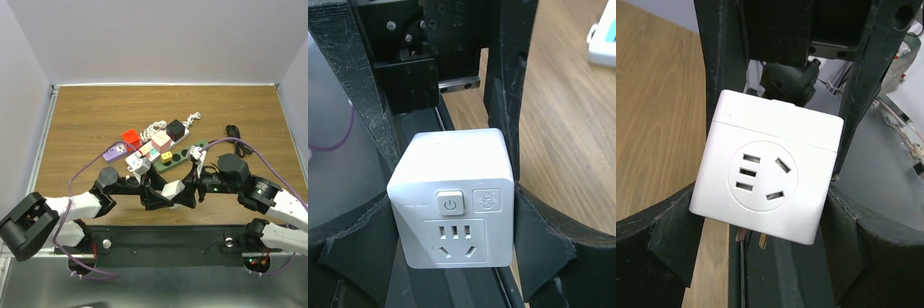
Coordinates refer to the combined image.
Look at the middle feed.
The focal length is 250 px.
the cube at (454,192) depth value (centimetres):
12
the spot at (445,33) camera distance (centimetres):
15
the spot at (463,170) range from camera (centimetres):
12
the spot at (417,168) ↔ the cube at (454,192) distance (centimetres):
2
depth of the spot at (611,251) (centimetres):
4
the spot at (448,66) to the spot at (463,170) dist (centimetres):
8
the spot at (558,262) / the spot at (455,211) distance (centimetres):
6
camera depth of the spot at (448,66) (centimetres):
16
